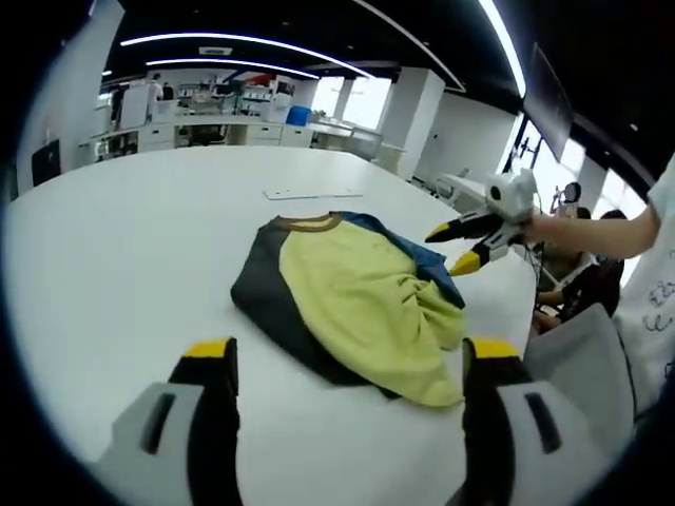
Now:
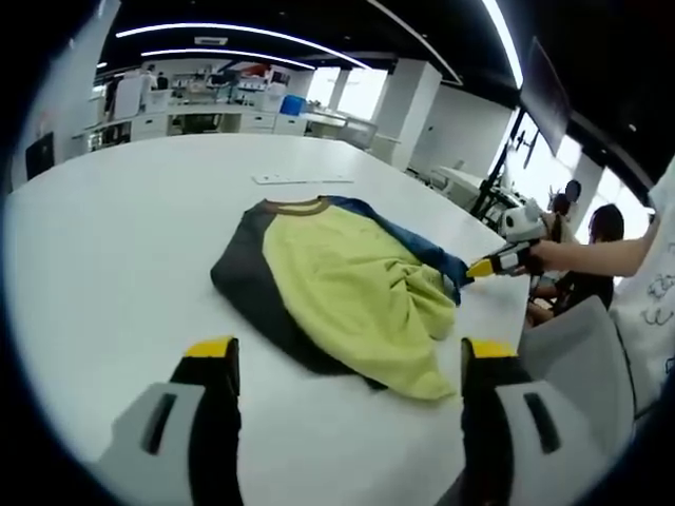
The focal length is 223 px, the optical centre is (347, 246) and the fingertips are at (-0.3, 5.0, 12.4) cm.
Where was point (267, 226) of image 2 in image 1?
[282, 243]
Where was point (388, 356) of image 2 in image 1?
[402, 368]
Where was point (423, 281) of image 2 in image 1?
[433, 296]
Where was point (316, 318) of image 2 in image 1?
[333, 333]
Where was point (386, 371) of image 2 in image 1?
[400, 381]
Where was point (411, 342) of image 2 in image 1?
[424, 353]
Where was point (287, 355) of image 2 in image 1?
[306, 367]
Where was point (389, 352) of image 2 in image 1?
[403, 364]
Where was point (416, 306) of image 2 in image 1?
[426, 319]
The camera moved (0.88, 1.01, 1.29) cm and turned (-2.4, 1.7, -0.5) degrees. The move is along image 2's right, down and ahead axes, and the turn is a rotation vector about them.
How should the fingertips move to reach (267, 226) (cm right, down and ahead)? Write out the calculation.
Same point in image 1: (282, 243)
Lens distortion: small
Corrected for the turn = (282, 243) rotated by (2.4, -1.7, 0.5) degrees = (275, 233)
Disparity in x = 275 - 267 = 8 px, too small to triangulate
Estimated depth ≈ 32.7 cm
Right of the camera ≈ -12.3 cm
Down from the camera ≈ -3.2 cm
From the fingertips = (right, down, depth) - fingertips = (-12.3, -3.2, 32.7) - (-0.3, 5.0, 12.4) = (-12.0, -8.2, 20.3) cm
Between the fingers? no
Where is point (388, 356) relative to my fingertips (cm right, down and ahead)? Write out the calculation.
Same point in image 1: (402, 368)
Lens distortion: too large to triangulate
Estimated depth ≈ 18.2 cm
Right of the camera ≈ 3.7 cm
Down from the camera ≈ 10.0 cm
From the fingertips = (right, down, depth) - fingertips = (3.7, 10.0, 18.2) - (-0.3, 5.0, 12.4) = (4.0, 5.0, 5.8) cm
Between the fingers? no
